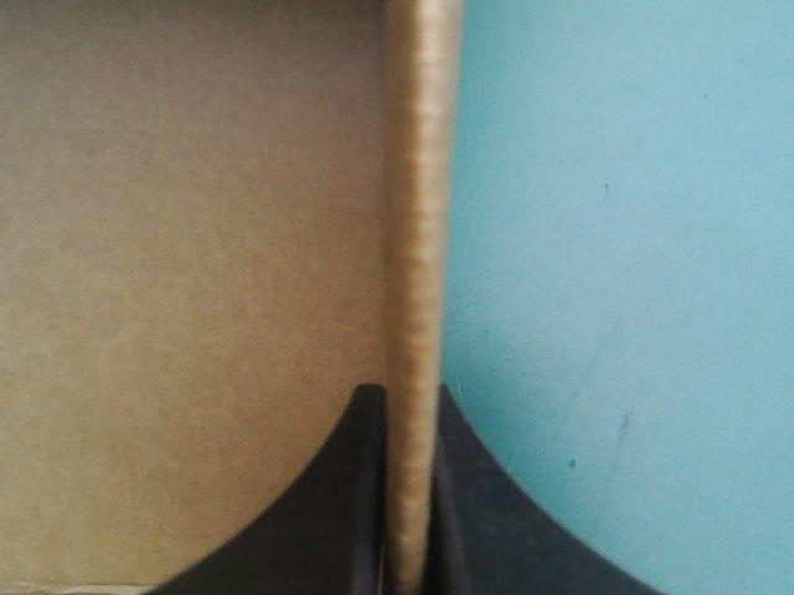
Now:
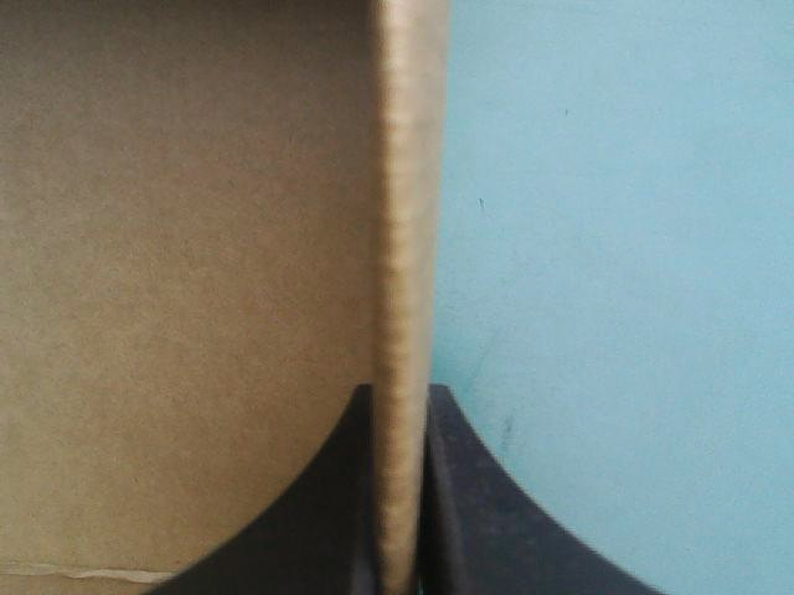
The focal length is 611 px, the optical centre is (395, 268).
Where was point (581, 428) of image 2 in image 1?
[708, 429]
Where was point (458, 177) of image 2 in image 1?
[582, 161]
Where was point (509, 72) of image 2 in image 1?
[642, 50]
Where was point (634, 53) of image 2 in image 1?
[785, 30]
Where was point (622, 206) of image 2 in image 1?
[765, 195]
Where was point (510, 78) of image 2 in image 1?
[643, 57]
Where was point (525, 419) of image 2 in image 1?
[646, 416]
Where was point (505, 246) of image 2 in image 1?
[631, 233]
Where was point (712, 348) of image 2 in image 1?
out of view
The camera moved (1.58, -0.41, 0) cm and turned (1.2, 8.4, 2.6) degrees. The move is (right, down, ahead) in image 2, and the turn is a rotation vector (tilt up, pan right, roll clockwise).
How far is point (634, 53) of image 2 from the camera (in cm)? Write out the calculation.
Match in image 1: (785, 30)
Lens distortion: small
With the camera's turn undone = (785, 30) rotated by (-1.2, -8.4, -2.6) degrees = (657, 48)
Parallax in x = 657 − 634 = 23 px
Pixels from centre = 657 − 395 = 262 px
Depth = (focal length × move right − pixels from centre × move ahead) ÷ parallax = (611 × 1.58 − 262 × 0) ÷ 23 = (965.38 − 0) ÷ 23 = 965.38 ÷ 23 = 42.0 cm
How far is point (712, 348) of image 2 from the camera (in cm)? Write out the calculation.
Match in image 1: out of view, so can't triangulate
Depth by eye ≈ 36.1 cm
